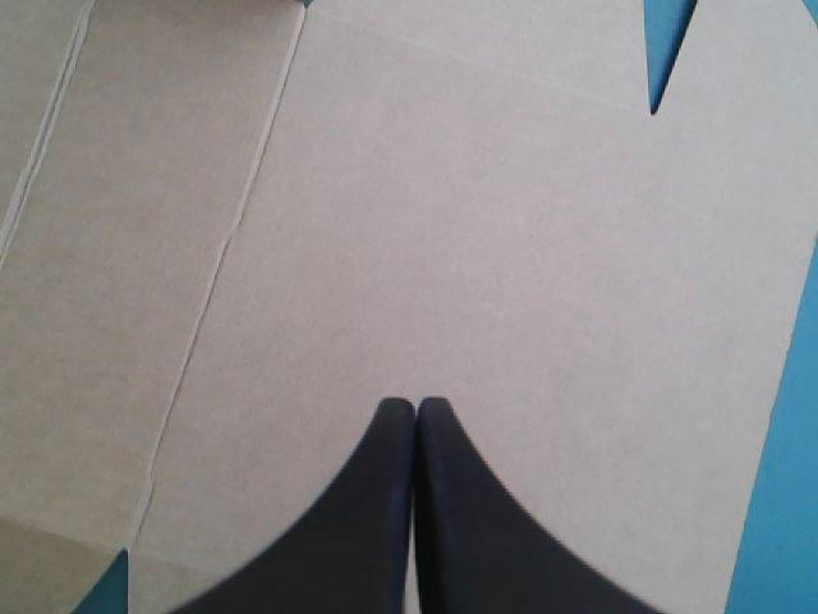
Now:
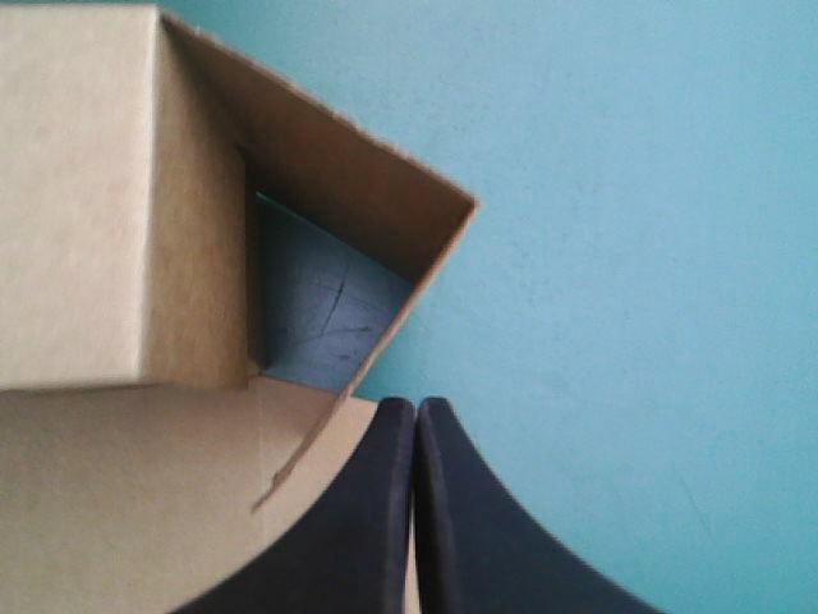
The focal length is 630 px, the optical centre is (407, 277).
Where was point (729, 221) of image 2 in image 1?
out of view
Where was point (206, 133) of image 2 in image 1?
out of view
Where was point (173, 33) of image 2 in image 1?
out of view
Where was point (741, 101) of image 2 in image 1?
out of view
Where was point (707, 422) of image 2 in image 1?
out of view
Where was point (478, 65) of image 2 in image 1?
out of view
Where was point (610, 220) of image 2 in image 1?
out of view
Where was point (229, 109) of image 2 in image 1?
out of view
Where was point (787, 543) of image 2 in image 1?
out of view
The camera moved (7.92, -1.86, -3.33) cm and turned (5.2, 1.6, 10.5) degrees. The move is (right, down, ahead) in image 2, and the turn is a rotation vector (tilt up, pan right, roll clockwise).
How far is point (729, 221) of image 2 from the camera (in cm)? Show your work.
Match in image 1: out of view, so can't triangulate
Depth by eye ≈ 37.8 cm
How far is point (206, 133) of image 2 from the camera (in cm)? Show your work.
Match in image 1: out of view, so can't triangulate
Depth by eye ≈ 21.8 cm
